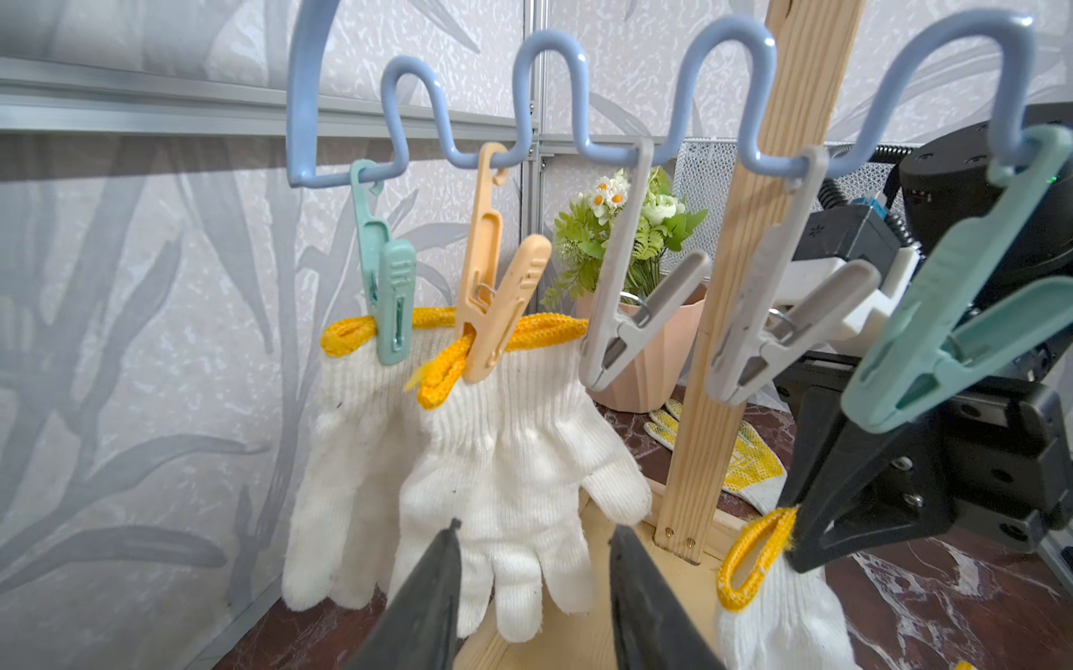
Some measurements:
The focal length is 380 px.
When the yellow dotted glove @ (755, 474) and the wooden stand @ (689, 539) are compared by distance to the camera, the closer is the wooden stand.
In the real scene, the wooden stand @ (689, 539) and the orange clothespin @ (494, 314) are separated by 37 centimeters, point to point.
